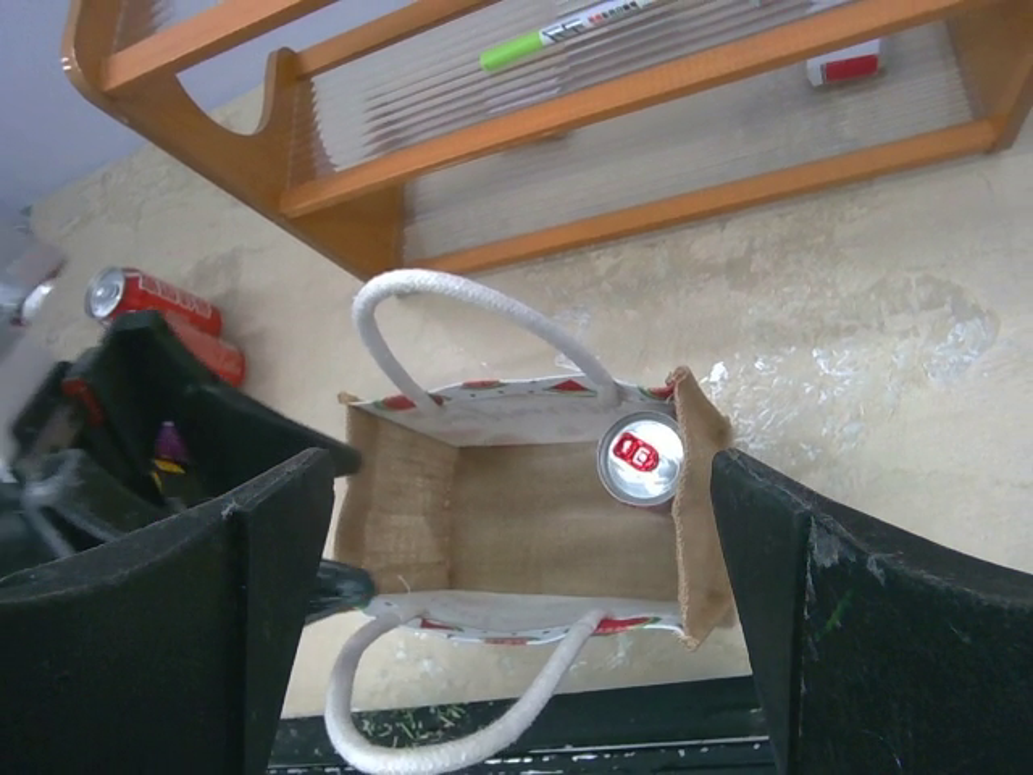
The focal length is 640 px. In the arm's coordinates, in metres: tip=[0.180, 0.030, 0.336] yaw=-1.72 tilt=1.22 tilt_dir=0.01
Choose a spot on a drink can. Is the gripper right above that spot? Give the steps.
Drink can: pixel (643, 448)
Where the gripper would land: (666, 526)
Offset right in the picture ≈ -0.013 m
Offset up in the picture ≈ 0.042 m
Picture right, in the arm's axes = (cos(yaw), sin(yaw)) = (cos(-1.72), sin(-1.72)) = (-0.149, -0.989)
Picture up, in the arm's axes = (-sin(yaw), cos(yaw)) = (0.989, -0.149)
Move = offset right × picture right + offset up × picture up = -0.013 × (-0.149, -0.989) + 0.042 × (0.989, -0.149) = (0.043, 0.007) m
New position = tip + move = (0.180, 0.030) + (0.043, 0.007) = (0.223, 0.037) m
Length of the move = √(0.043² + 0.007²) = 0.044 m
Lined up (within 0.02 m)? 0.044 ≥ 0.02, so no
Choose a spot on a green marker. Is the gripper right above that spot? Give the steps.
Green marker: pixel (578, 25)
Where the gripper would land: (666, 526)
Offset right in the picture ≈ -0.030 m
Offset up in the picture ≈ 0.302 m
Picture right, in the arm's axes = (cos(yaw), sin(yaw)) = (cos(-1.72), sin(-1.72)) = (-0.149, -0.989)
Picture up, in the arm's axes = (-sin(yaw), cos(yaw)) = (0.989, -0.149)
Move = offset right × picture right + offset up × picture up = -0.030 × (-0.149, -0.989) + 0.302 × (0.989, -0.149) = (0.303, -0.015) m
New position = tip + move = (0.180, 0.030) + (0.303, -0.015) = (0.483, 0.015) m
Length of the move = √(0.303² + (-0.015)²) = 0.303 m
Lined up (within 0.02 m)? 0.303 ≥ 0.02, so no
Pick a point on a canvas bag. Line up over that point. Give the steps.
Canvas bag: pixel (481, 520)
Where the gripper would land: (666, 526)
Offset right in the picture ≈ -0.174 m
Offset up in the picture ≈ 0.023 m
Picture right, in the arm's axes = (cos(yaw), sin(yaw)) = (cos(-1.72), sin(-1.72)) = (-0.149, -0.989)
Picture up, in the arm's axes = (-sin(yaw), cos(yaw)) = (0.989, -0.149)
Move = offset right × picture right + offset up × picture up = -0.174 × (-0.149, -0.989) + 0.023 × (0.989, -0.149) = (0.049, 0.169) m
New position = tip + move = (0.180, 0.030) + (0.049, 0.169) = (0.229, 0.199) m
Length of the move = √(0.049² + 0.169²) = 0.176 m
Lined up before moving (within 0.02 m)? 0.176 ≥ 0.02, so no
